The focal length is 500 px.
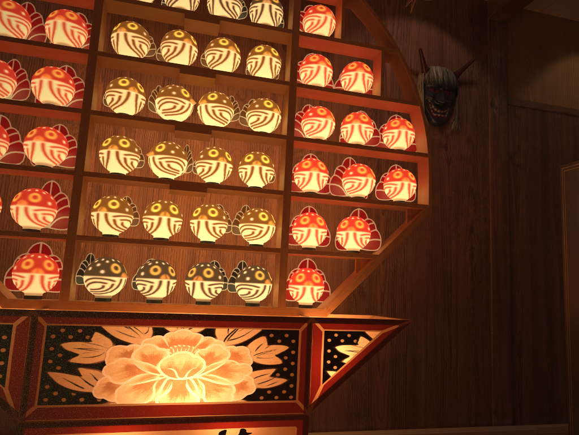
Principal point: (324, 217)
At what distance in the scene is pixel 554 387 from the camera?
9.38 ft

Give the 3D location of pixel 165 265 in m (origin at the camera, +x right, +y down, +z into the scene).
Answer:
(-0.56, 0.17, 1.76)

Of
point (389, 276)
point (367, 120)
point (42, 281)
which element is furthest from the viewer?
point (389, 276)

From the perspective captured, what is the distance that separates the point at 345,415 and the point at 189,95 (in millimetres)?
1685

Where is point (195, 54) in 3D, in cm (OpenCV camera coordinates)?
(-49, -63, 192)

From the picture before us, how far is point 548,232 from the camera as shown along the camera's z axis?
118 inches

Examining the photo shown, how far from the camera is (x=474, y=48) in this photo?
302 centimetres

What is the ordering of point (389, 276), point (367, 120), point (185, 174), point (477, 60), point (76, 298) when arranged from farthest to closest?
1. point (477, 60)
2. point (389, 276)
3. point (185, 174)
4. point (76, 298)
5. point (367, 120)

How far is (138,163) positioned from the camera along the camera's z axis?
1.87 meters

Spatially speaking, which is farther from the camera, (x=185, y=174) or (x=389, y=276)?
(x=389, y=276)

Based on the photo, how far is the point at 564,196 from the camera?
1972 millimetres

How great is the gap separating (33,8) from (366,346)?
5.69ft

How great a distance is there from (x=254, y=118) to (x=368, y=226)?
619 mm

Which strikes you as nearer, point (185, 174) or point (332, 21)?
point (332, 21)

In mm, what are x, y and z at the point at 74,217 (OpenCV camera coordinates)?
(-845, -1, 1688)

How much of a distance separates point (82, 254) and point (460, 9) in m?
2.51

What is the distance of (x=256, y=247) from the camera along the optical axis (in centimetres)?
185

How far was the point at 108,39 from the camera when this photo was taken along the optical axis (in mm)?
2411

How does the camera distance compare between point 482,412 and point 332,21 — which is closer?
point 332,21

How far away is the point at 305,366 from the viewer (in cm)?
172

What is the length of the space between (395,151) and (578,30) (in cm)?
204

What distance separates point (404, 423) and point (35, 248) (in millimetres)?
1901

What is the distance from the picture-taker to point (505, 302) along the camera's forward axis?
283cm
